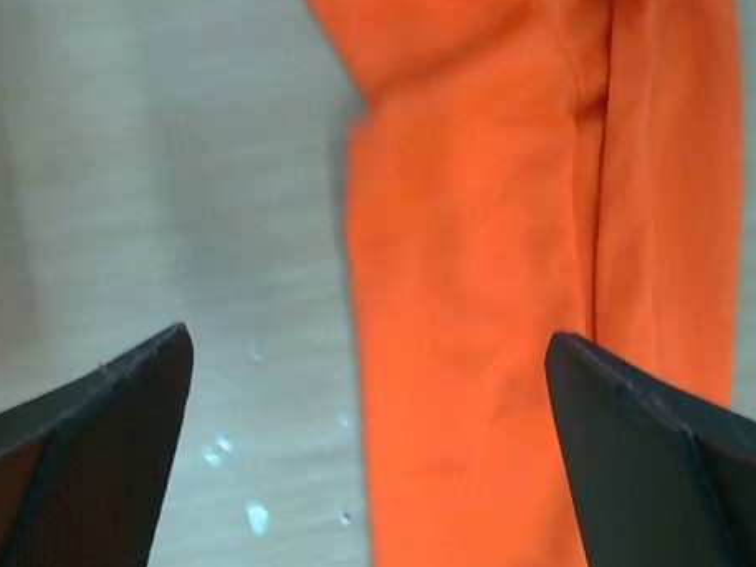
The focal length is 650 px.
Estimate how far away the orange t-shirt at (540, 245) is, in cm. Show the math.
True size ≈ 20.6 cm
Edge pixels: (351, 265), (738, 226)
Size in the image = √((738 - 351)² + (265 - 226)²) = 389 px
Depth = focal length × true size / size in the image = 650 × 20.6 / 389 = 34.4 cm
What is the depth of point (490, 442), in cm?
34.8
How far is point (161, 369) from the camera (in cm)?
12.8
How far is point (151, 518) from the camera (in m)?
0.12
